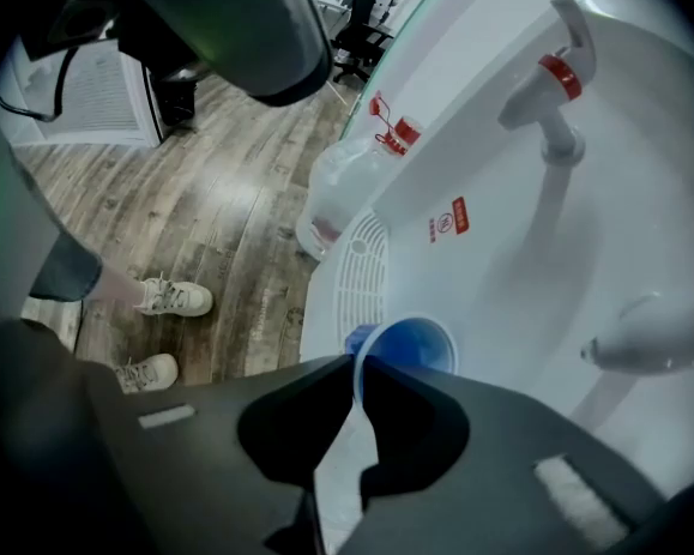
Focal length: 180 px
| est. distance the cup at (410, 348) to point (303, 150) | 100 cm |
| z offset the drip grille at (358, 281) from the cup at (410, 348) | 8 cm |
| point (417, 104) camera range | 36 cm |
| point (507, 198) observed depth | 9 cm |
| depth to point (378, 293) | 21 cm |
